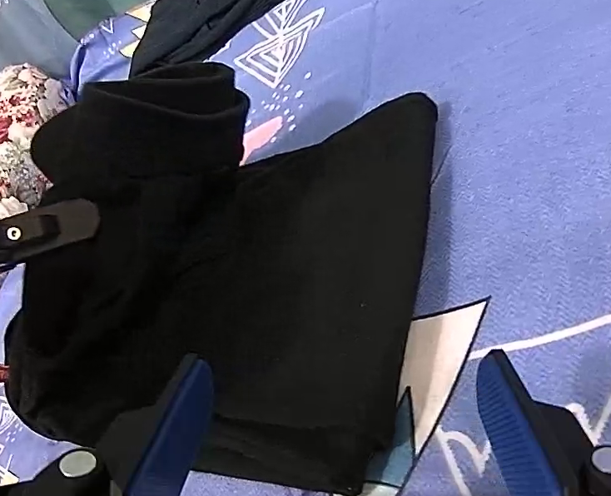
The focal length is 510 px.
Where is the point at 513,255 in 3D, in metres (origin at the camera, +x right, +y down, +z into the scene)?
(0.082, 0.003, 0.192)

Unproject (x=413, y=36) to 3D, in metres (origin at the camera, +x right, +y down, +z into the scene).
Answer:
(0.073, -0.146, 0.326)

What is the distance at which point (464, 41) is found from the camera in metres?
0.289

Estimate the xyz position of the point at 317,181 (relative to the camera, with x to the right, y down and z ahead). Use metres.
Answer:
(0.006, -0.036, 0.280)

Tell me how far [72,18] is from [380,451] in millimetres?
873

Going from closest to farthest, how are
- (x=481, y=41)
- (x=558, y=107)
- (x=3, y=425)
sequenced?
1. (x=558, y=107)
2. (x=481, y=41)
3. (x=3, y=425)

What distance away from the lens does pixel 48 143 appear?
226 mm

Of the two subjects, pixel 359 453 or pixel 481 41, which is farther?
pixel 481 41

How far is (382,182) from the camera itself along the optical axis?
245 millimetres

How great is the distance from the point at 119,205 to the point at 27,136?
2.122 ft

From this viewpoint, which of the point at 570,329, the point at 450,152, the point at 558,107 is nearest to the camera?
the point at 570,329

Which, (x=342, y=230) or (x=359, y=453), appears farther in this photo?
(x=342, y=230)

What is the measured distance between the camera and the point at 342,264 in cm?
23.2

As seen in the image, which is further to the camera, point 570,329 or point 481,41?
point 481,41

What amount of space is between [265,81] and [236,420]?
0.322 m

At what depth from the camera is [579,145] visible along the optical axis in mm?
196

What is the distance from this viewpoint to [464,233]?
21.6cm

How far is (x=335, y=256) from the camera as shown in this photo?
238mm

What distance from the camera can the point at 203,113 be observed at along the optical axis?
24.3 cm

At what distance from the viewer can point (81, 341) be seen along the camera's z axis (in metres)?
0.235

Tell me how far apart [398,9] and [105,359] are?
1.034 ft

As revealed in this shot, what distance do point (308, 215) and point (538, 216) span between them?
120 millimetres

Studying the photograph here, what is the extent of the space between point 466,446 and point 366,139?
0.553 feet
